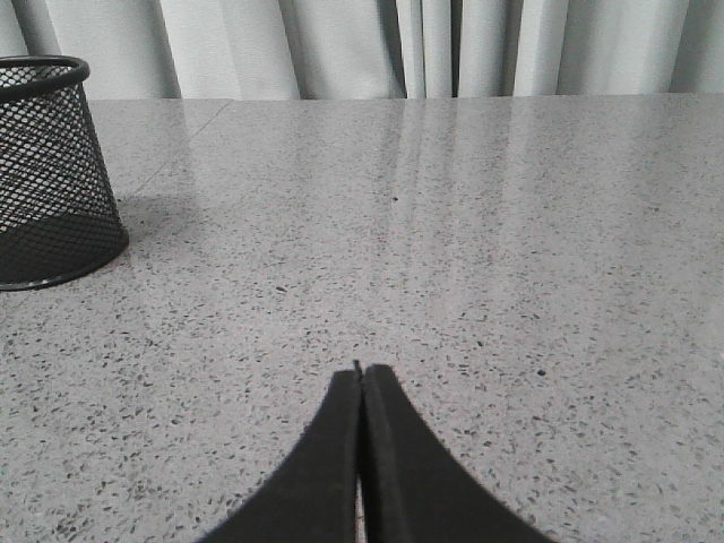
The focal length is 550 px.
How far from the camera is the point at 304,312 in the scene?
0.26 meters

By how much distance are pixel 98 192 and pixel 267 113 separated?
0.900 ft

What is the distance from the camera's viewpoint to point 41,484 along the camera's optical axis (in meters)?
0.18

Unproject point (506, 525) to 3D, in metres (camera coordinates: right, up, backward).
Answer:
(0.016, -0.030, -0.063)

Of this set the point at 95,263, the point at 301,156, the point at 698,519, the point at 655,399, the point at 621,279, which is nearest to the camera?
the point at 698,519

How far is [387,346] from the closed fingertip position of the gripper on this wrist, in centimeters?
11.6

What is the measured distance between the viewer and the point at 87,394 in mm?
214

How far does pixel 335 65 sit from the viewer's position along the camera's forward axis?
619mm

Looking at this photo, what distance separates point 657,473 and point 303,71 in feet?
1.79

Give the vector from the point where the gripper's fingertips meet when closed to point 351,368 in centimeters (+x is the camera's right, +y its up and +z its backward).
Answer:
(-0.7, -1.2, -10.5)

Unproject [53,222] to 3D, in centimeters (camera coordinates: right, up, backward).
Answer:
(-15.2, 1.8, -27.3)

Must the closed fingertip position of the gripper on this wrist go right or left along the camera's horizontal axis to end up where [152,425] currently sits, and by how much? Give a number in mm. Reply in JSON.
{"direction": "left", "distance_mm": 77}

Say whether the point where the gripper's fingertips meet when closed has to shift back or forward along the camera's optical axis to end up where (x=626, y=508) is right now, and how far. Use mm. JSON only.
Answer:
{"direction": "forward", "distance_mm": 48}

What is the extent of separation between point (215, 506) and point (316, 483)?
0.375 feet

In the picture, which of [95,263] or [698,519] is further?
[95,263]

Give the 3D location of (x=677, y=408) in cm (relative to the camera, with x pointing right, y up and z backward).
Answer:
(11.0, -5.3, -19.8)

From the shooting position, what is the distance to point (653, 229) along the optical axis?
1.037ft

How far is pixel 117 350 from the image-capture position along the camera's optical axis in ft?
0.78

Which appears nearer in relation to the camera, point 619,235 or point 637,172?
point 619,235

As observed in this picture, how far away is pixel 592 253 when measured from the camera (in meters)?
0.29

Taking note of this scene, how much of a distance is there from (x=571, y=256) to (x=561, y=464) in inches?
5.47

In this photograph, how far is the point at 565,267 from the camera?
0.928 ft

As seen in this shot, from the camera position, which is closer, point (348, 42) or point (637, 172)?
point (637, 172)

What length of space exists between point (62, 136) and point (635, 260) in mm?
289

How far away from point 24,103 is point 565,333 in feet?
0.83

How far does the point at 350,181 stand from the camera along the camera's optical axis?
39.1 cm

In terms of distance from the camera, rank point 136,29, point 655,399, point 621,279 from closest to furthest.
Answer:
point 655,399, point 621,279, point 136,29
